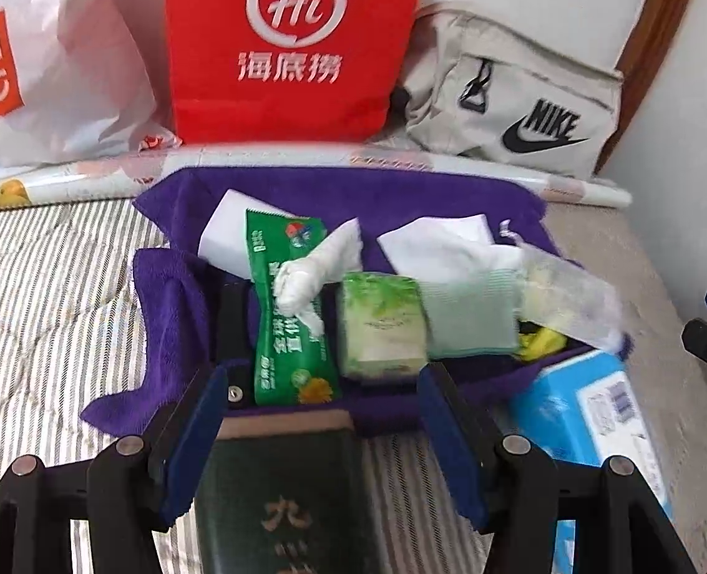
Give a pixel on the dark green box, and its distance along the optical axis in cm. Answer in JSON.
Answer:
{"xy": [291, 525], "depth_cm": 14.1}

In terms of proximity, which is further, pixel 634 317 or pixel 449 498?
pixel 634 317

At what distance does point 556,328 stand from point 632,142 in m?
0.56

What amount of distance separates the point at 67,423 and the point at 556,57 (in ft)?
1.94

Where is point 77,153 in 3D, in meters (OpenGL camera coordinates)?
(-0.239, 0.116, -0.255)

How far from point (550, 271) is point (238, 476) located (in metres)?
0.28

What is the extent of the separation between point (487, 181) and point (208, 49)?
0.981 feet

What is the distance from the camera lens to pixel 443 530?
0.21m

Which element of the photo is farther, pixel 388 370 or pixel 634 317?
pixel 634 317

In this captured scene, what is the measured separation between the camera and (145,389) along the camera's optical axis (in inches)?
7.66

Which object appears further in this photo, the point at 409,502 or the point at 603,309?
the point at 603,309

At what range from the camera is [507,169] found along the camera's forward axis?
39.4cm

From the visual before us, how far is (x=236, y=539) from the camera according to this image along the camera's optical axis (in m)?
0.13

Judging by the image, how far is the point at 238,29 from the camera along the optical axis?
26.5 centimetres

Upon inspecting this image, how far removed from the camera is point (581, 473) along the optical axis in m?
0.07

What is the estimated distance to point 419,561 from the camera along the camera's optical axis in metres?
0.19

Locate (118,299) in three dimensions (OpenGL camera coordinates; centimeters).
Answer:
(-17.2, -1.1, -24.4)

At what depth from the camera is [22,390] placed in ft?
0.60
